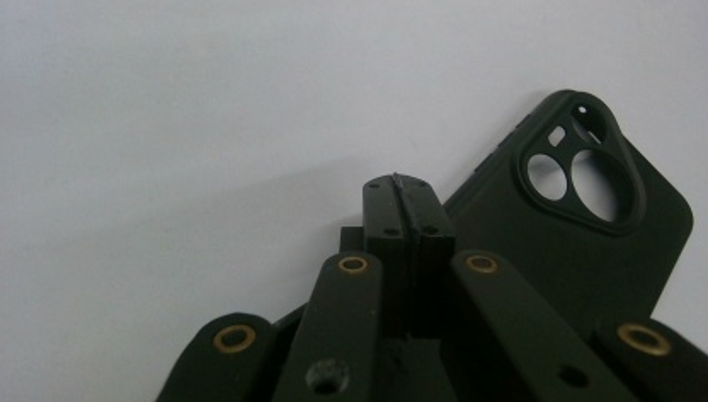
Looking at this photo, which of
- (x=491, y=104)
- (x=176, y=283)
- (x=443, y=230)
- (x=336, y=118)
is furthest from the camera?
(x=491, y=104)

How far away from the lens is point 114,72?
112 millimetres

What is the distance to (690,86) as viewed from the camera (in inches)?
7.61

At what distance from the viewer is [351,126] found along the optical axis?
0.423 feet

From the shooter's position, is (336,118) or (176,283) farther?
(336,118)

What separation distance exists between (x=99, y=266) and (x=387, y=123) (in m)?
0.098

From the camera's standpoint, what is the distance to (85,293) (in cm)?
9.2

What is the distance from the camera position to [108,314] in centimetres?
9.2

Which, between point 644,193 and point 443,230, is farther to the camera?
point 644,193

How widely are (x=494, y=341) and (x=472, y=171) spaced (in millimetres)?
90

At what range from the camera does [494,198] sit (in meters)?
0.111

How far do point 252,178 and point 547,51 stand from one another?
148 millimetres

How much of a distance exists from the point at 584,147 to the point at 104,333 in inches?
6.29

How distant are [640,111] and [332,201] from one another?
0.162 m

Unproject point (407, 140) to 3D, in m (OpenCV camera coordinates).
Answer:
(0.019, -0.022, 0.134)

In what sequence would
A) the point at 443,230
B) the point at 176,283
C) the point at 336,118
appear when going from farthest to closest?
the point at 336,118, the point at 176,283, the point at 443,230

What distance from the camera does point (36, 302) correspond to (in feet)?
0.290

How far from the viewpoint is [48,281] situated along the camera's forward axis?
9.0cm

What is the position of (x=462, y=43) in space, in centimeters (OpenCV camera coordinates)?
(4.6, -6.7, 15.7)

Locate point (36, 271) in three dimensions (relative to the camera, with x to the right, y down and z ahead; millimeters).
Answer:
(-78, 17, 90)

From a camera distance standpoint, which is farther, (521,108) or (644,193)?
(521,108)

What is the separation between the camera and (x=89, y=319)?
0.090 metres
